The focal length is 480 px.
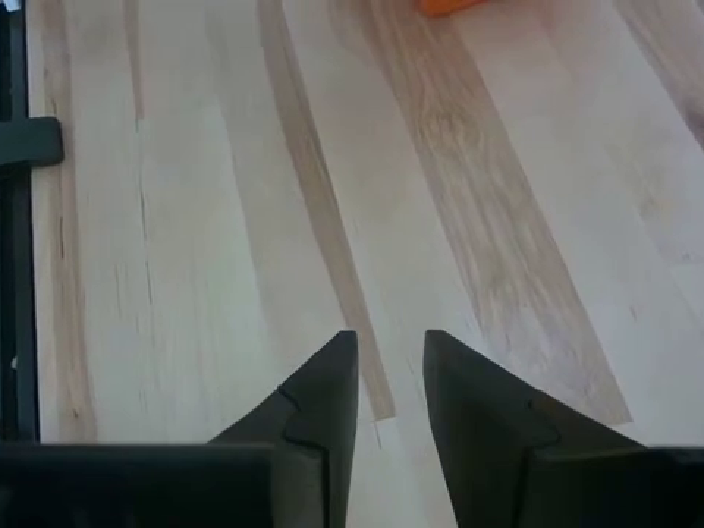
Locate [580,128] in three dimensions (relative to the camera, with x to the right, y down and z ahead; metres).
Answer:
(0.112, -0.067, 0.235)

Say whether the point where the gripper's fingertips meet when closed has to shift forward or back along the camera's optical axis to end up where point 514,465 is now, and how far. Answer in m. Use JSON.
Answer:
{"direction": "back", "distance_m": 0.046}

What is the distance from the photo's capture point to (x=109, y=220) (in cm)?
22.1

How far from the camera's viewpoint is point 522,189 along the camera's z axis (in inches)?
8.81

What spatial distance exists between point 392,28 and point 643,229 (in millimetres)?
163

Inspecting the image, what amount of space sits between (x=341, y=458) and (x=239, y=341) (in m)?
0.135

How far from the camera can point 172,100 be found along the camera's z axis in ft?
0.802

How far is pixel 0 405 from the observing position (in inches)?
7.58

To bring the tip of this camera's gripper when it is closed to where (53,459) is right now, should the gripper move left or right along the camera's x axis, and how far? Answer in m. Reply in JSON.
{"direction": "left", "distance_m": 0.032}

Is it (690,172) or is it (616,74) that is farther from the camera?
(616,74)

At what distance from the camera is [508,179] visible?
226 millimetres

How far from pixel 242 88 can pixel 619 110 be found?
0.627ft

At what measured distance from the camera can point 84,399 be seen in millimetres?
193

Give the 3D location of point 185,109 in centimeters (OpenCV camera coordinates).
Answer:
(-8.5, -7.9, 24.2)

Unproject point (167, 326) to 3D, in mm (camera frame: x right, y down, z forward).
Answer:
(-79, 27, 203)

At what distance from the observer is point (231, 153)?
0.763ft

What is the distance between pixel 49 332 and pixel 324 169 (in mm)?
142

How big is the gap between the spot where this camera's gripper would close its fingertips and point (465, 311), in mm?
103

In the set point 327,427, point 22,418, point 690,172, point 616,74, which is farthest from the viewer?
point 616,74

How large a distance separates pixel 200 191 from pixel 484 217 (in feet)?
0.439

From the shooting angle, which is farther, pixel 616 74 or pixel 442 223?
pixel 616 74

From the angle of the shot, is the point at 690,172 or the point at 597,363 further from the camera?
the point at 690,172

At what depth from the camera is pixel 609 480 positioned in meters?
0.044

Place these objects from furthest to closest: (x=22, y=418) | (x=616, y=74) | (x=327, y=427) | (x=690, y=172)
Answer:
(x=616, y=74) → (x=690, y=172) → (x=22, y=418) → (x=327, y=427)

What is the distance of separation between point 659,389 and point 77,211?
267 mm

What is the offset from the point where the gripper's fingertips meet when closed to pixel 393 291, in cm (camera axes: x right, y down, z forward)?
(0.9, -0.8, 9.8)

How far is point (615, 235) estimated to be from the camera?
215mm
